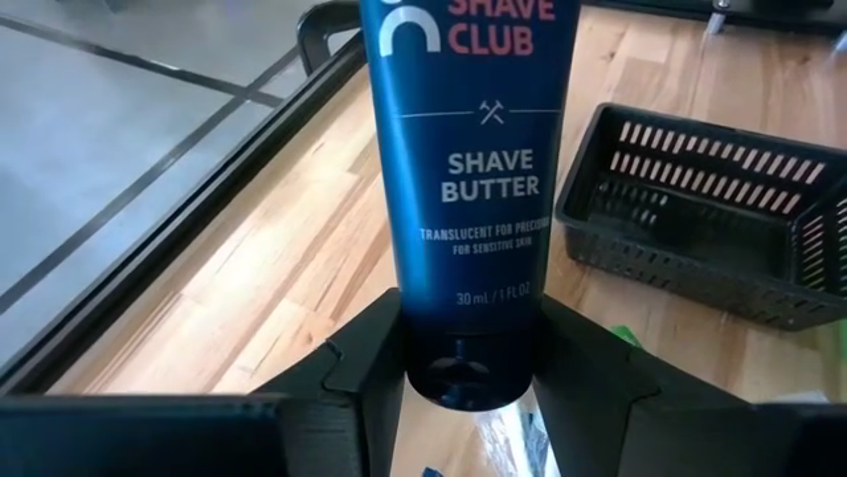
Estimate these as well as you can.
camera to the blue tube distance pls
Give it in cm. approx. 6.3 cm
